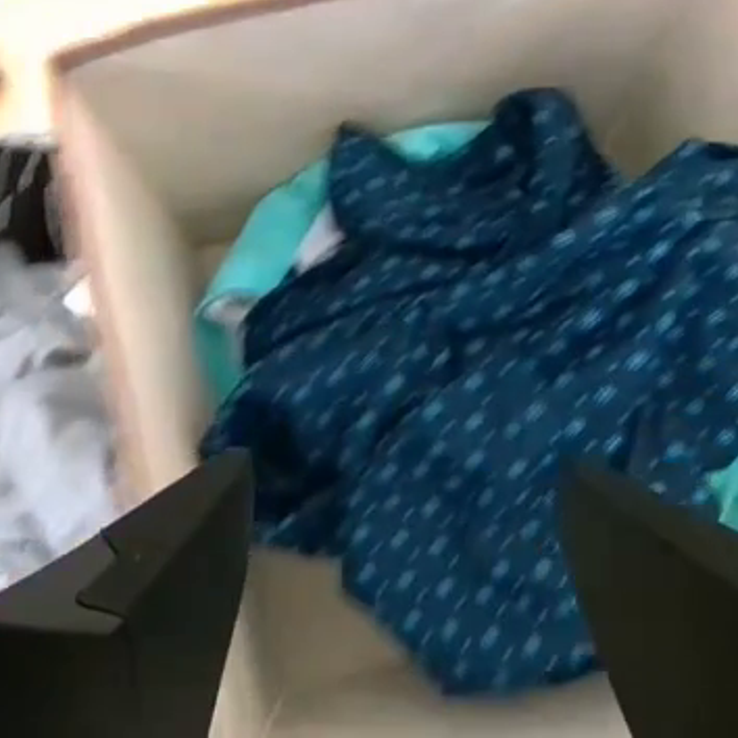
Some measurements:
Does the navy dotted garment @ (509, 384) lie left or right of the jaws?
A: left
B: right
B
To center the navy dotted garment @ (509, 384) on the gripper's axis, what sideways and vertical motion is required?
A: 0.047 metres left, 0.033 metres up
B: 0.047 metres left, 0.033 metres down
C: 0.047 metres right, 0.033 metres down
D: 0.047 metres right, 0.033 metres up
C
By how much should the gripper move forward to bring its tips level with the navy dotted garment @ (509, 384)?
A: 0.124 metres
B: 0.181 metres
A
